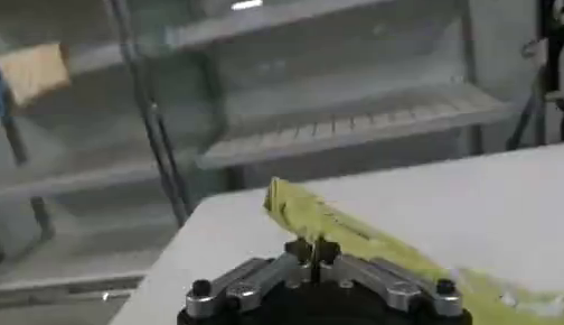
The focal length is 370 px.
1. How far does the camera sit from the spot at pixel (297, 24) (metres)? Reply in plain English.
Its depth is about 1.29 m.
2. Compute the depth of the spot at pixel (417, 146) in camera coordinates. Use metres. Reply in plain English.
That's 1.36 m.
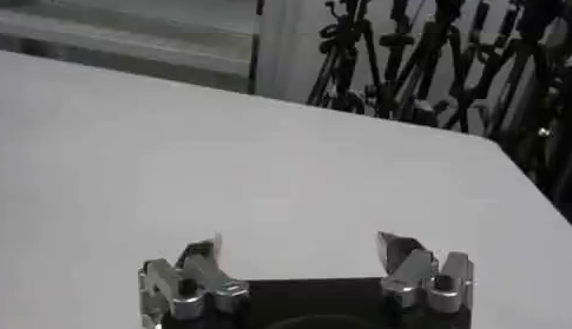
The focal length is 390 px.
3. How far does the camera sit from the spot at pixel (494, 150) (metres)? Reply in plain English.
Its depth is about 0.60 m.
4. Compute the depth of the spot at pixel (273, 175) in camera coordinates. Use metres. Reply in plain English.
That's 0.44 m.
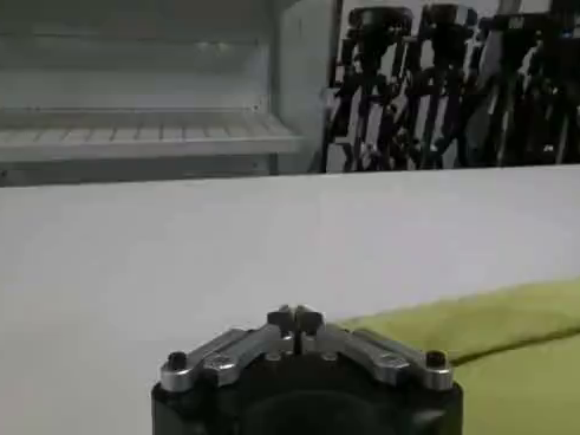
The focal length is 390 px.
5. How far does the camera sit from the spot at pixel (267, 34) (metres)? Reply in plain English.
Its depth is about 1.23 m.
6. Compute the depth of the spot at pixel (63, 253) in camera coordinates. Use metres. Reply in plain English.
That's 0.34 m.
